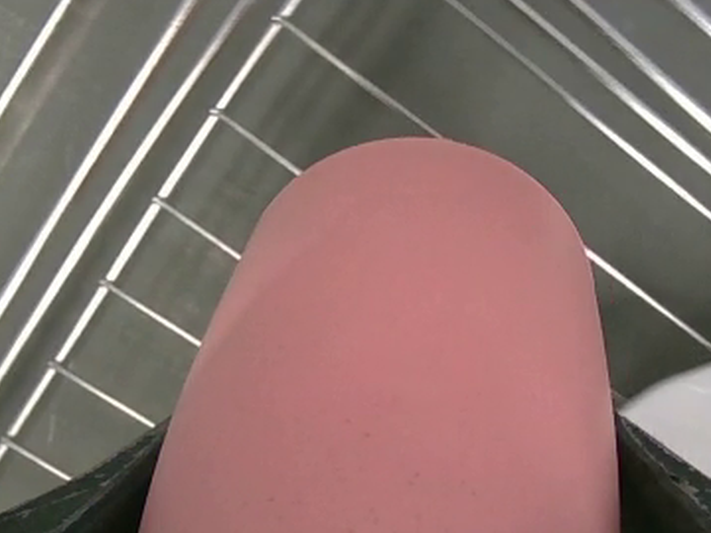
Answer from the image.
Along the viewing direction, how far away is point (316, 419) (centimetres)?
9.2
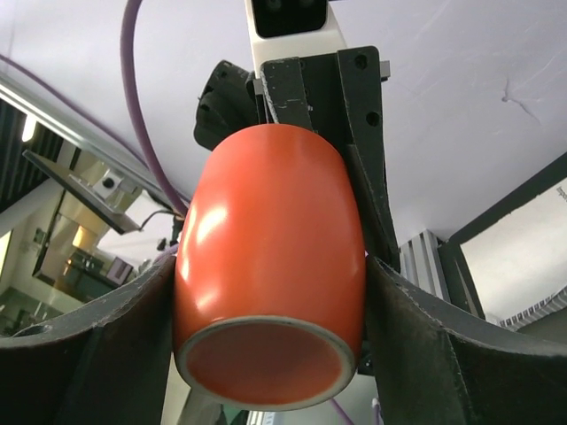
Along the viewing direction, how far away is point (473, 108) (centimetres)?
55.8
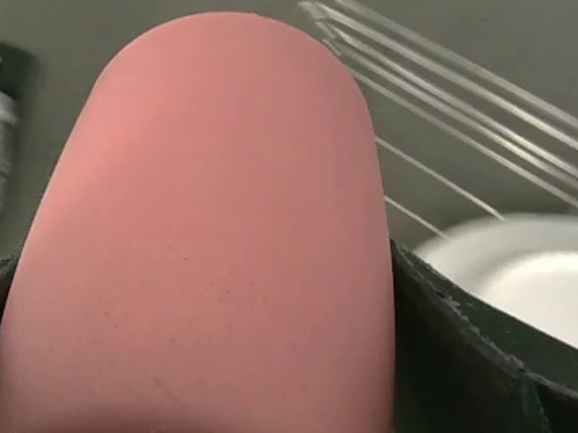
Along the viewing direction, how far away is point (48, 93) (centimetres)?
52.2
